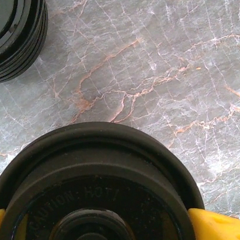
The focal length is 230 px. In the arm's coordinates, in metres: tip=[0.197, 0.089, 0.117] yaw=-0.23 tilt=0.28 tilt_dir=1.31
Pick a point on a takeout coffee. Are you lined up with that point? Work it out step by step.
Takeout coffee: pixel (95, 188)
Going straight down, the gripper lands at: (96, 219)
Error right in the image ≈ 0.000 m
Error up in the image ≈ 0.021 m
Image right, in the arm's axes = (cos(yaw), sin(yaw)) = (cos(-0.23), sin(-0.23)) = (0.974, -0.228)
Image up, in the arm's axes = (-sin(yaw), cos(yaw)) = (0.228, 0.974)
Move = error right × image right + error up × image up = 0.000 × (0.974, -0.228) + 0.021 × (0.228, 0.974) = (0.005, 0.020) m
New position = tip + move = (0.197, 0.089) + (0.005, 0.020) = (0.202, 0.109) m
Length of the move = √(0.005² + 0.020²) = 0.021 m
Lined up (within 0.02 m)? 0.021 ≥ 0.02, so no
